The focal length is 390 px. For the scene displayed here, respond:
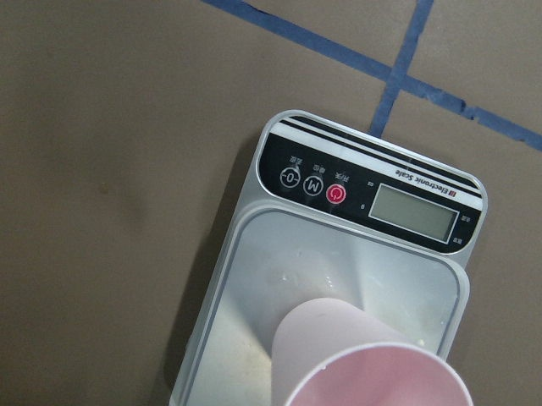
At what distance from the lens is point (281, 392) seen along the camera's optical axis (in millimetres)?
162

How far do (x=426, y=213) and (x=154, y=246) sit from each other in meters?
0.169

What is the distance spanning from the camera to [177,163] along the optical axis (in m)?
0.242

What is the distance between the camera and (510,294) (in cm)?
27.7

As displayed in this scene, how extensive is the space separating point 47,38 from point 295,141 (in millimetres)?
155

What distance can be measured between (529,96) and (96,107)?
27.8 centimetres

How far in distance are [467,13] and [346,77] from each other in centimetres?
8.9

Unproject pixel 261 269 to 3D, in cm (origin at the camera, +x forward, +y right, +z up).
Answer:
(21.9, -0.6, -3.6)

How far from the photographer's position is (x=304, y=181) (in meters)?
0.231

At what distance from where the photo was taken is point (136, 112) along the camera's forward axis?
0.236m

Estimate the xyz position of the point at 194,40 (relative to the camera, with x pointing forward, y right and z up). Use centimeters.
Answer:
(23.5, -4.6, 9.9)

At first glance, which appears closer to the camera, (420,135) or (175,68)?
(175,68)

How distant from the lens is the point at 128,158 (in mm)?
238

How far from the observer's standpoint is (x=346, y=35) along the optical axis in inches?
9.63

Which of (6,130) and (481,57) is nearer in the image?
(6,130)

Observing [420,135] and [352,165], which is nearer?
[352,165]

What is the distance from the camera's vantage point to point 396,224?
9.47 inches

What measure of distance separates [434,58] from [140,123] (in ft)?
0.620

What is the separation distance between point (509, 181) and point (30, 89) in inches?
12.16

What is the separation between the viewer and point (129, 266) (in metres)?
0.245

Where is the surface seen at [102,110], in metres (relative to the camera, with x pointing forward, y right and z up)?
(0.234, -0.100, 0.056)
